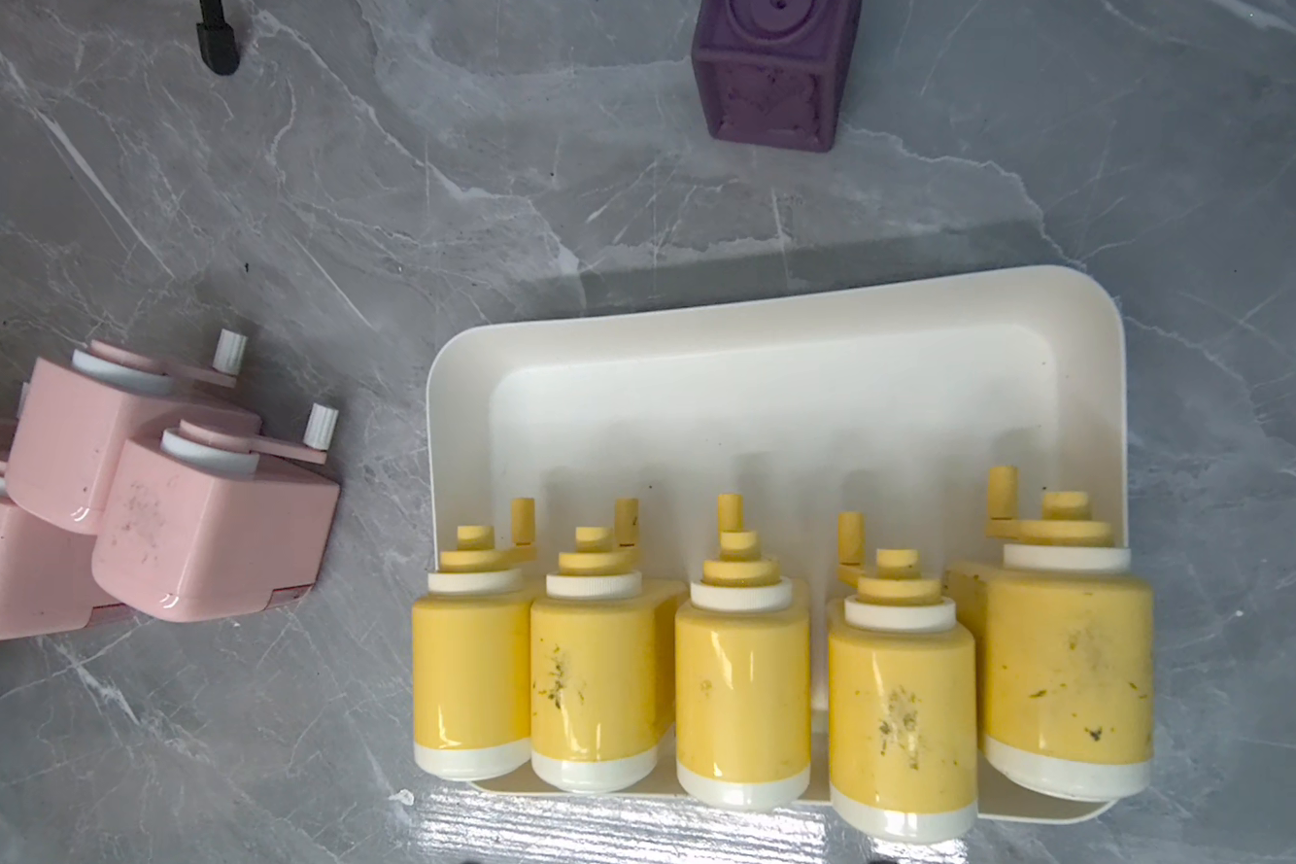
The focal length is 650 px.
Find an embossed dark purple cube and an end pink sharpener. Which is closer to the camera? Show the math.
Embossed dark purple cube: pixel (775, 31), depth ≈ 23.8 cm
End pink sharpener: pixel (219, 517), depth ≈ 26.9 cm
Depths: 23.8 < 26.9
Answer: embossed dark purple cube
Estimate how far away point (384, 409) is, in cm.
33.4
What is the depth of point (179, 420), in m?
0.291
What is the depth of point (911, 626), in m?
0.206
